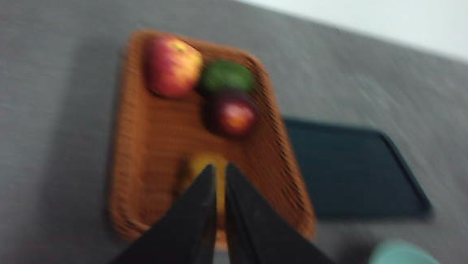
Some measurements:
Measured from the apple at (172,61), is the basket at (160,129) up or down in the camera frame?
Down
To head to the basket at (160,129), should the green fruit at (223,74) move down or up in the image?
Down
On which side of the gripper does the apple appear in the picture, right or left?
Left
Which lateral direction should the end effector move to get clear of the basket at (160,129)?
Right
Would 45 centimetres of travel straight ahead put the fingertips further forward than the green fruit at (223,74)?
Yes
